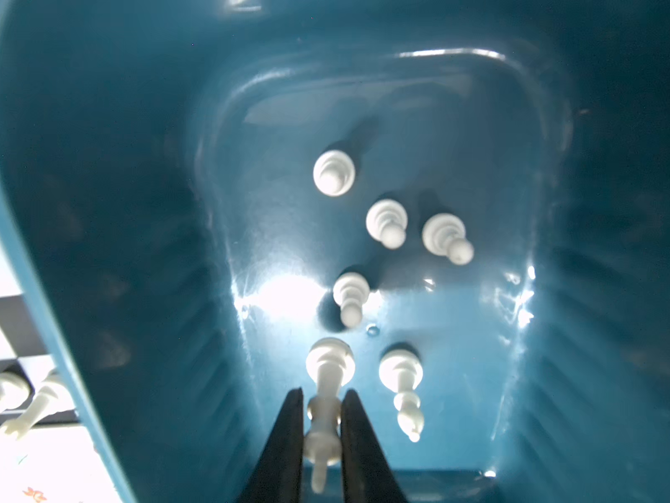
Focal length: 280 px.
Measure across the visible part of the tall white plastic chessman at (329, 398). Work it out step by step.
Actual size ≈ 4.3 cm
Edges: (328, 466), (330, 338)
Apparent size = √((330 - 328)² + (466 - 338)²) = 128 px
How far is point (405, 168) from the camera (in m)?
0.108
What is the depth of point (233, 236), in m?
0.123
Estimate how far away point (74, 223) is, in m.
0.070
